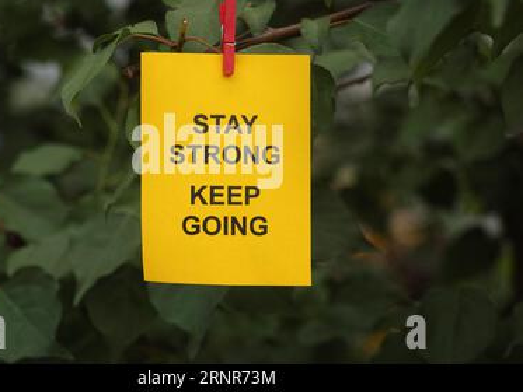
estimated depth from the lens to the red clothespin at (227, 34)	25 in
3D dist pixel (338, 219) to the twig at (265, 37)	5 in
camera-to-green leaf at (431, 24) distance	21 in
